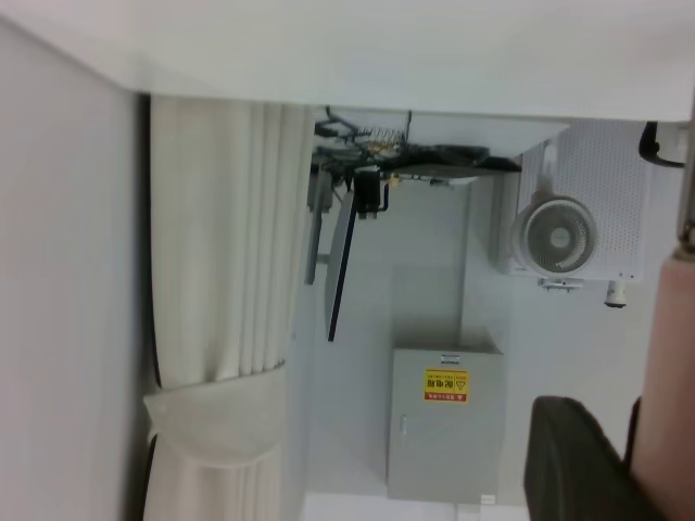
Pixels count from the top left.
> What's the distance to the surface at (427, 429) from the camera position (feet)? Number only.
9.4
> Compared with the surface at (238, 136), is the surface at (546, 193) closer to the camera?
no
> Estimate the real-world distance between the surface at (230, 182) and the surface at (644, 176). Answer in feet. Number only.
7.1
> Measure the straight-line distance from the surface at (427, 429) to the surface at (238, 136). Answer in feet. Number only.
7.8
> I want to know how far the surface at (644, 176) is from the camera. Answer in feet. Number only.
8.0
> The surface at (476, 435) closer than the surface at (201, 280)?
no
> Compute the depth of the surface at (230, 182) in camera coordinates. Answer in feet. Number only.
2.3
